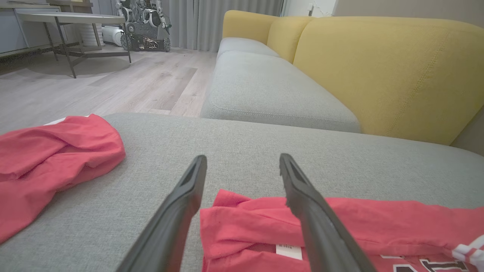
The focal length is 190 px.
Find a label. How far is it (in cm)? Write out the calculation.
Pixel: (288, 250)
Endpoints: (275, 249), (301, 253)
Apparent size = √((301 − 275)² + (253 − 249)²) = 26 px
True size ≈ 2.5 cm
Distance from the camera = focal length × true size ÷ apparent size = 190 × 2.5 ÷ 26 = 18.3 cm
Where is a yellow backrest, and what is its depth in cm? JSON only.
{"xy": [397, 65], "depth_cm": 56.4}
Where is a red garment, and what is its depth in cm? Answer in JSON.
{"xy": [56, 155], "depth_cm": 21.0}
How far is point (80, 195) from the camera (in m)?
0.214
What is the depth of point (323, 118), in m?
0.607
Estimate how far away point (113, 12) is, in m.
2.819
